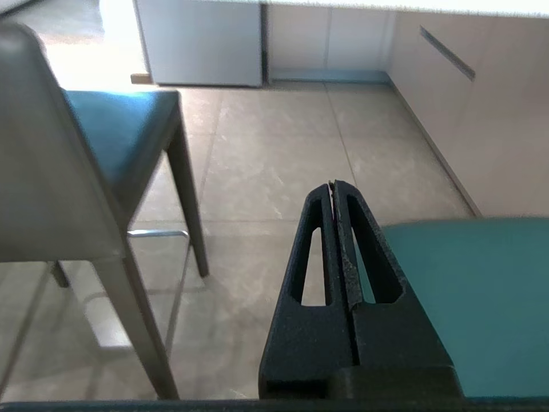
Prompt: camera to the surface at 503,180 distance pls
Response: 107.9 centimetres.

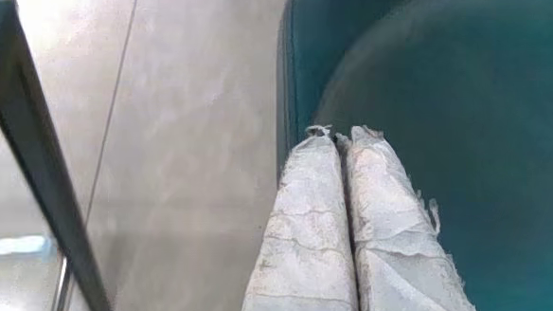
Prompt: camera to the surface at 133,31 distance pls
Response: 153.7 centimetres.

